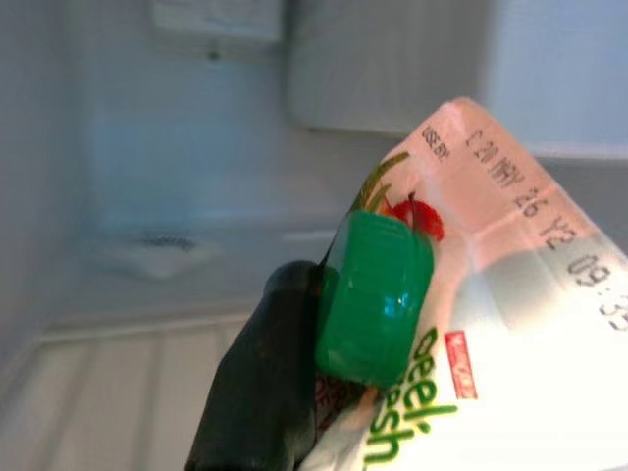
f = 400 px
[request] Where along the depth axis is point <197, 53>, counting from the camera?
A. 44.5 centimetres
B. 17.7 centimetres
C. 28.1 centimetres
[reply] C
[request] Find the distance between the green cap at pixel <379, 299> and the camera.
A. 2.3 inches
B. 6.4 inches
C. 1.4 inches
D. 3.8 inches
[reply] A
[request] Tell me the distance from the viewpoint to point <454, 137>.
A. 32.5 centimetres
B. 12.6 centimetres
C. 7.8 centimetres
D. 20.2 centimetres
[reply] C
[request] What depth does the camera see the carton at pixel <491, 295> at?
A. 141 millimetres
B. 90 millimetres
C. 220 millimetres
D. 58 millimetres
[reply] D
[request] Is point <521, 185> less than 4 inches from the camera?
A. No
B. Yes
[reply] B
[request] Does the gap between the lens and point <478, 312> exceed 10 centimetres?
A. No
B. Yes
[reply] A
